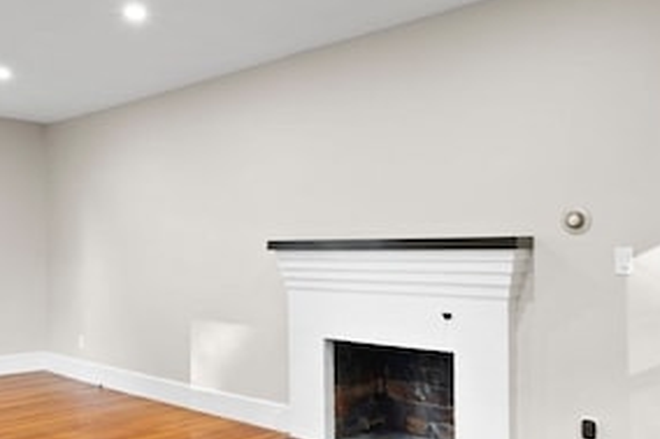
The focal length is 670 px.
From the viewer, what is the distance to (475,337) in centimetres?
363

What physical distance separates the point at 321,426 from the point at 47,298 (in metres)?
4.01

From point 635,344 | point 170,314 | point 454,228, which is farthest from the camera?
point 170,314

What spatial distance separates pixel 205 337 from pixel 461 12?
305 centimetres

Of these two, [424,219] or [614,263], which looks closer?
[614,263]

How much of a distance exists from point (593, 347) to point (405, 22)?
2141 mm

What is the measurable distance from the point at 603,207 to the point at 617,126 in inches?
15.4

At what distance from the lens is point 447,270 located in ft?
12.2

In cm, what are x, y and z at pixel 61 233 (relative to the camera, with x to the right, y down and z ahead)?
(-276, 15, 685)

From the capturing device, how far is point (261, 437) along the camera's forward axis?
4.48 metres

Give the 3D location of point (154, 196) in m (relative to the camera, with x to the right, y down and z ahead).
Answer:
(-1.51, -0.19, 5.77)

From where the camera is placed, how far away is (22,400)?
5543 millimetres

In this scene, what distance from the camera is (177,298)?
18.1 ft

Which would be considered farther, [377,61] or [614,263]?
[377,61]

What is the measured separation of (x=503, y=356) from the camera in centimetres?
352

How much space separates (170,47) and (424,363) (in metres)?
2.67

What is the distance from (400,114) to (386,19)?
56 cm

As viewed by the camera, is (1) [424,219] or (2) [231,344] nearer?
(1) [424,219]

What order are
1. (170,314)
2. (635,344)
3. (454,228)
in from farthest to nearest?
(170,314), (454,228), (635,344)

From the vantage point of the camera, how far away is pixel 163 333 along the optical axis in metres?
5.63

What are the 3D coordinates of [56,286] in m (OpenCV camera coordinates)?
(-2.84, 0.71, 6.89)

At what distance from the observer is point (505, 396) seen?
11.5 ft

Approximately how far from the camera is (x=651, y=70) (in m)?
3.19
